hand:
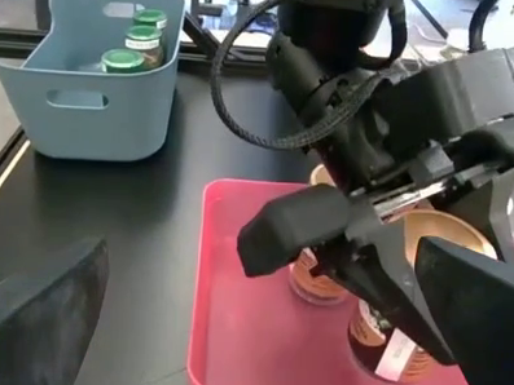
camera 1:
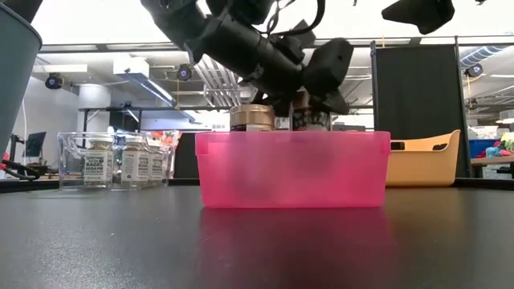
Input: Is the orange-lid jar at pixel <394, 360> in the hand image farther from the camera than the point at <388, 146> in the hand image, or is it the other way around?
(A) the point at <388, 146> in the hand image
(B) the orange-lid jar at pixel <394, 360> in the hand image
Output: B
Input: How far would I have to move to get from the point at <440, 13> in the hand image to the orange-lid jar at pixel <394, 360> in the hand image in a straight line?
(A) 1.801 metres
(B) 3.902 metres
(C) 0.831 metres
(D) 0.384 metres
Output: B
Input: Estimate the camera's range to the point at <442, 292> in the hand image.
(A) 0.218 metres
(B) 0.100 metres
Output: B
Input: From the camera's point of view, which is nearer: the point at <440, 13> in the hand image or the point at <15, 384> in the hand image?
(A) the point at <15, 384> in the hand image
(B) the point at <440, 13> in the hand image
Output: A
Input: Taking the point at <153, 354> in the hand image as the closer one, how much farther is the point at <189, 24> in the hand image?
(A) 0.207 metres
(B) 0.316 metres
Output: B
